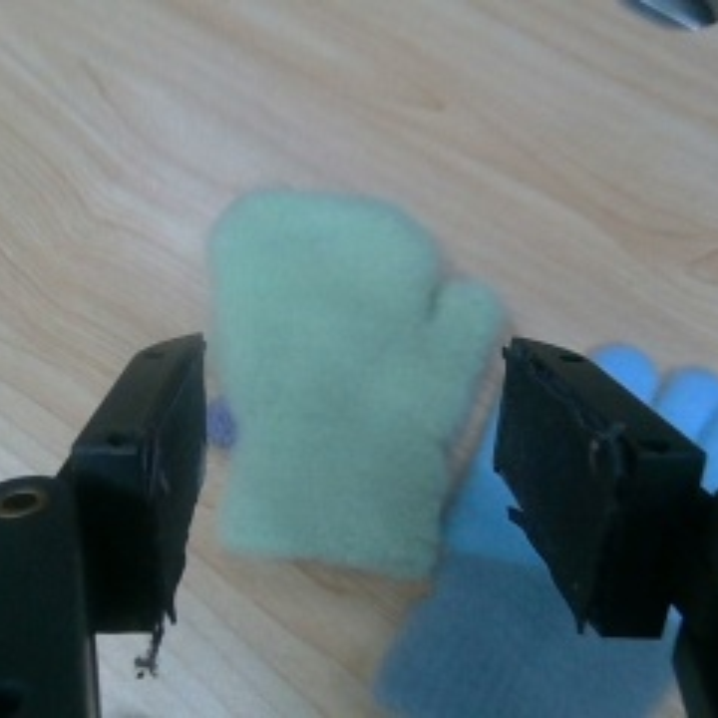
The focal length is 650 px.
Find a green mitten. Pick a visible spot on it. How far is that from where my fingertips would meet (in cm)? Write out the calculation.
Where the fingertips would meet: at (340, 396), depth ≈ 11.2 cm
Green mitten: at (336, 378), depth ≈ 18.3 cm
Ahead = object depth - fingertip depth = 18.3 - 11.2 = 7.1 cm
Right of the fingertips ≈ 0.4 cm
Down from the fingertips ≈ -0.1 cm
Straight-line distance = sqrt(ahead^2 + right^2 + down^2) = sqrt(7.1^2 + 0.4^2 + (-0.1)^2) = 7.1 cm
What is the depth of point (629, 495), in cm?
7.0
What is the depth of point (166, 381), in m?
0.087
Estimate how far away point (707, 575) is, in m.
0.066
